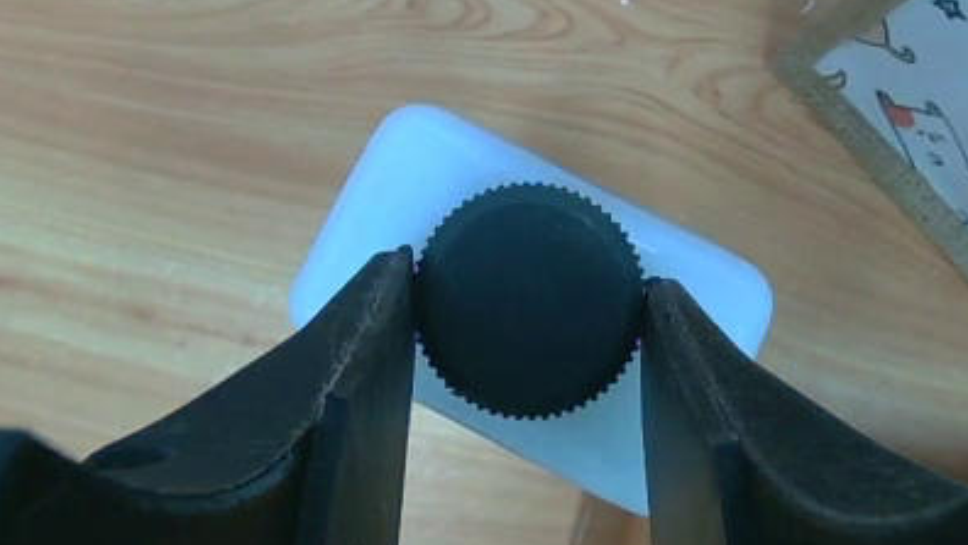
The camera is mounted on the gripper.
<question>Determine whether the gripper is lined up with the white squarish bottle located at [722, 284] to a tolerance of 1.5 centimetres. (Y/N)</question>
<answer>N.</answer>
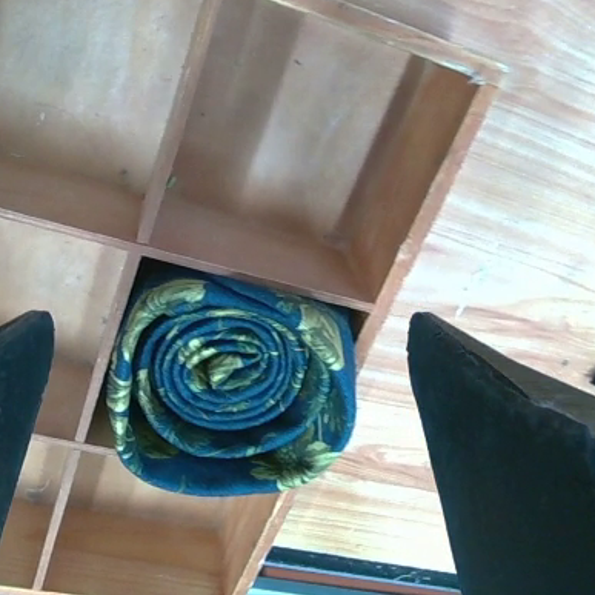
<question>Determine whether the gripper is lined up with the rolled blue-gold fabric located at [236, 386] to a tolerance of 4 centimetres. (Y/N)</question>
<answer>N.</answer>
